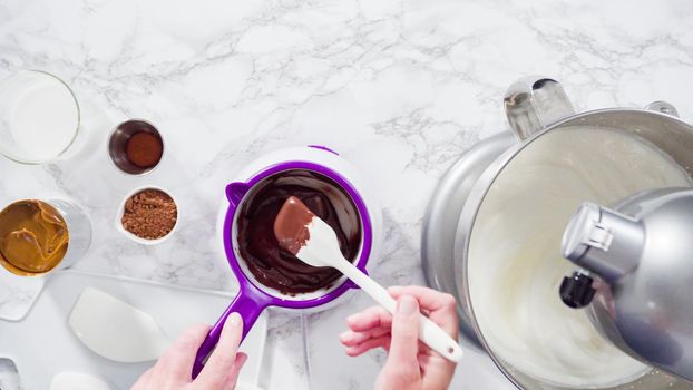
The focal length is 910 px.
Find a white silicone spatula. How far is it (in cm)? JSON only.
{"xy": [330, 254], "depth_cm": 81.6}
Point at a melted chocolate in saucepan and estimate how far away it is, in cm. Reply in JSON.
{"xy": [267, 244], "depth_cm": 88.4}
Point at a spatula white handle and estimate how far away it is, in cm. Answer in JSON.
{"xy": [390, 305], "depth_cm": 80.6}
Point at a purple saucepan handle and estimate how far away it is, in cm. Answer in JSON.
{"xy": [247, 315], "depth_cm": 81.6}
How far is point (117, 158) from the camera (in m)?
0.938
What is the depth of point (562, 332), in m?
0.822
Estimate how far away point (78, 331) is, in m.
0.942
